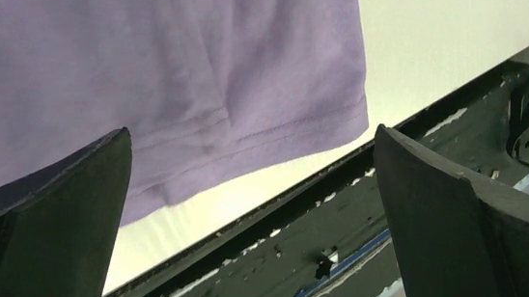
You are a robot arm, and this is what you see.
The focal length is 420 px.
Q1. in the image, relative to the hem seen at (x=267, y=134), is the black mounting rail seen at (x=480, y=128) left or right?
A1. right

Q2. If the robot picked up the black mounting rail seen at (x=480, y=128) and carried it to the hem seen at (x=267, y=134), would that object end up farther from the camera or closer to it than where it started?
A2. closer

